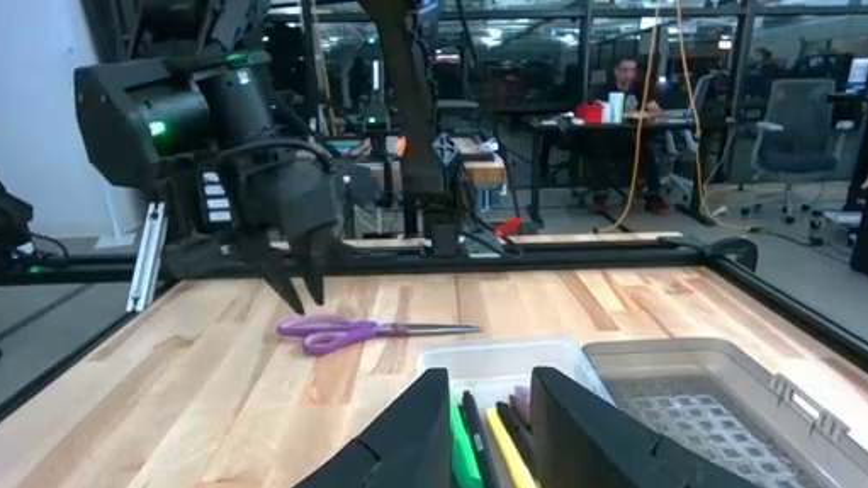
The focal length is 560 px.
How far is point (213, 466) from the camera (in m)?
0.400
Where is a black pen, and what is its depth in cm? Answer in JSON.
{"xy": [473, 417], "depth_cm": 41.0}
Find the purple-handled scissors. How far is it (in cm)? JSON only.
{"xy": [328, 332], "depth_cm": 59.4}
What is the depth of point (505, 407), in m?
0.421
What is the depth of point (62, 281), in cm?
79.4
